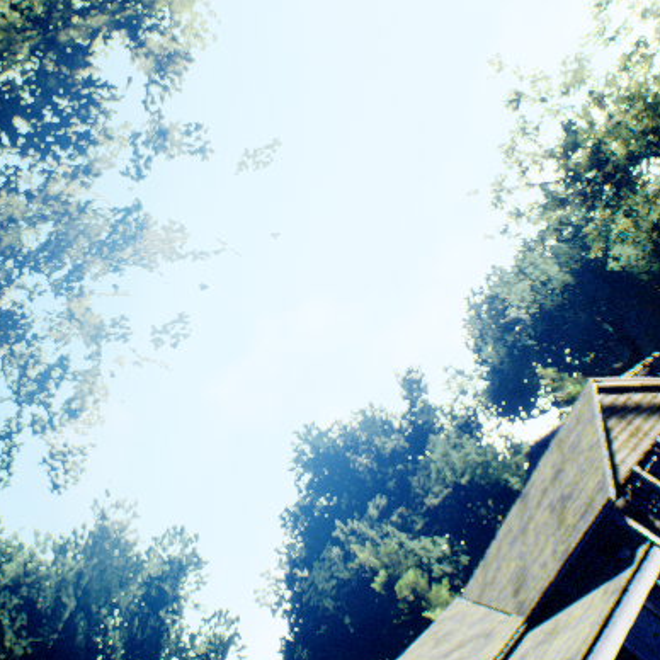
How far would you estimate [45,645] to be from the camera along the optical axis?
3432 cm

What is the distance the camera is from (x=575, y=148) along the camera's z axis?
1404 inches

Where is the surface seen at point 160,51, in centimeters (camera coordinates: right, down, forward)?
(-295, -482, 872)

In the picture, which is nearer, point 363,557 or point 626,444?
point 626,444

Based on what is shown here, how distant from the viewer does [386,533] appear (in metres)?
49.3

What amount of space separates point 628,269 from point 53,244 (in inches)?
3301

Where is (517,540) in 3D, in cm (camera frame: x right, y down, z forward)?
(571, 651, 1887)

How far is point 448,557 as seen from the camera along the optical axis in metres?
50.6

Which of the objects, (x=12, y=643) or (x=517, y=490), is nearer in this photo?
(x=12, y=643)

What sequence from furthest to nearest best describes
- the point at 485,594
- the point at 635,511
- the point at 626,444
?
1. the point at 635,511
2. the point at 485,594
3. the point at 626,444

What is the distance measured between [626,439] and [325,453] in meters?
42.1

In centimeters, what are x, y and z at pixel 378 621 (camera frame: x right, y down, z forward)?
(332, 2283, 4625)

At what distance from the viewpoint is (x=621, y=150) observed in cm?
3992

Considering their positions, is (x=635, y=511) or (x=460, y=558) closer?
(x=635, y=511)

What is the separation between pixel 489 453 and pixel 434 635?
99.3 feet

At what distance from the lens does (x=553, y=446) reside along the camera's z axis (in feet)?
63.7

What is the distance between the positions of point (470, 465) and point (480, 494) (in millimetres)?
7220

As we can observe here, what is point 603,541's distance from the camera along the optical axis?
21203 millimetres

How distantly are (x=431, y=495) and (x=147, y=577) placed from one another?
25.0 meters

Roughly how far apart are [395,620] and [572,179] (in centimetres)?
3141

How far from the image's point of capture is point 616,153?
38.5 meters

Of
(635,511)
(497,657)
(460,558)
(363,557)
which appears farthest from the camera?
(460,558)

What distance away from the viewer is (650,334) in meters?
86.7
